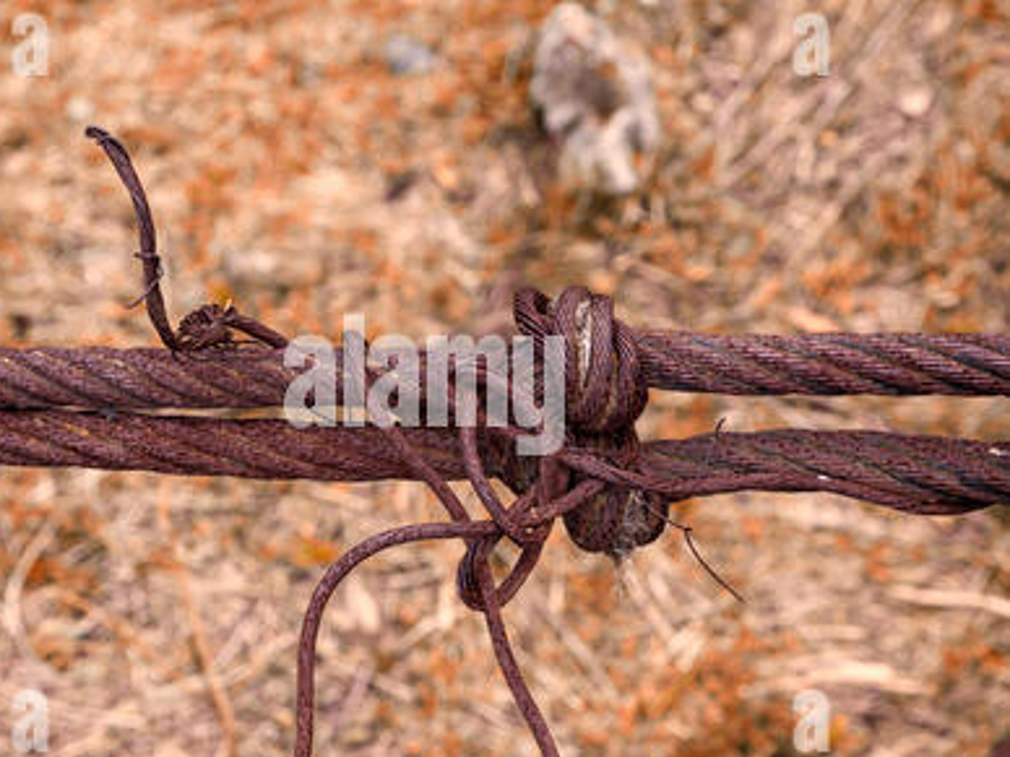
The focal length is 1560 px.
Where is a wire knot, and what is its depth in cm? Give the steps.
Location: (597, 414)
Endpoints: (573, 287), (623, 555)
Apparent size = √((623 - 573)² + (555 - 287)²) = 273 px
Physical size ≈ 7.0 cm
Depth = focal length · physical size / apparent size = 1560 · 7.0 / 273 = 40.0 cm
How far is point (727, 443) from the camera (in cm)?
41.2
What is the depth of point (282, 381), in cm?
40.6
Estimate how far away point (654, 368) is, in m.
0.41
